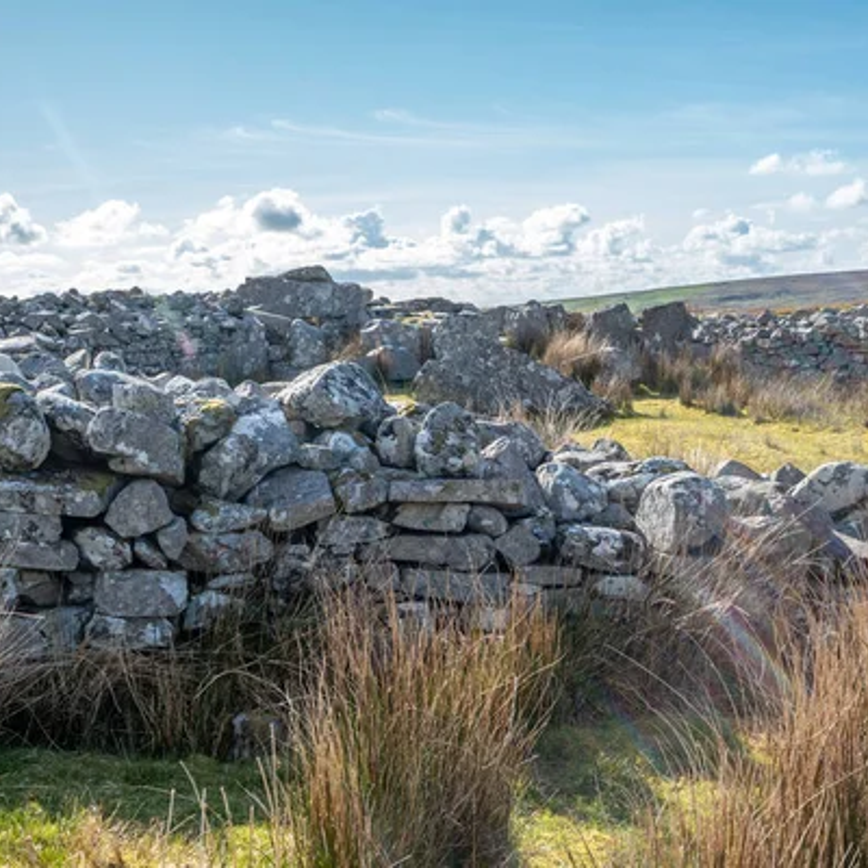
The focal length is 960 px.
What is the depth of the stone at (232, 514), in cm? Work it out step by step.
Edges: (191, 512), (262, 523)
True span ≈ 30.3 cm
Span in pixels = √((262 − 191)² + (523 − 512)²) = 72 px
Depth = focal length × true span / span in pixels = 960 × 30.3 / 72 = 404.0 cm
